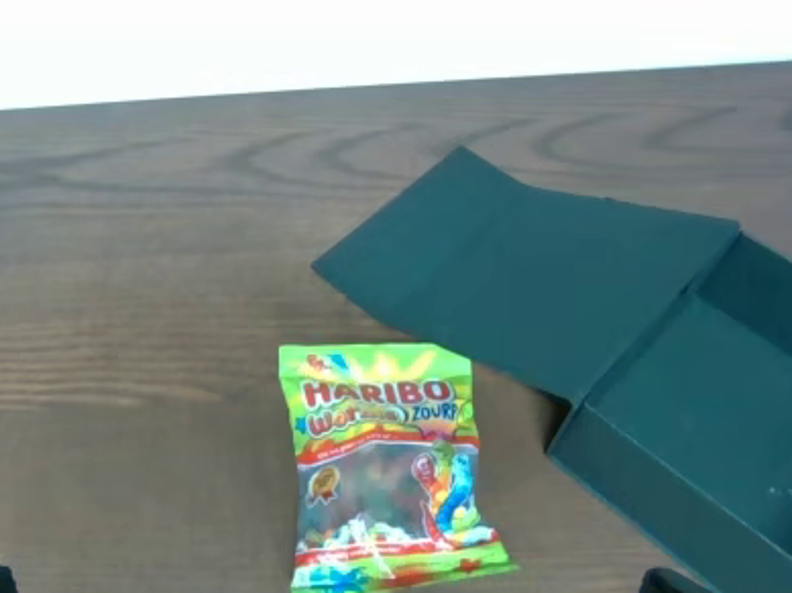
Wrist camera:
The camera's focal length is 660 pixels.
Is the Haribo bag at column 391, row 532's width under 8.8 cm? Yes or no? no
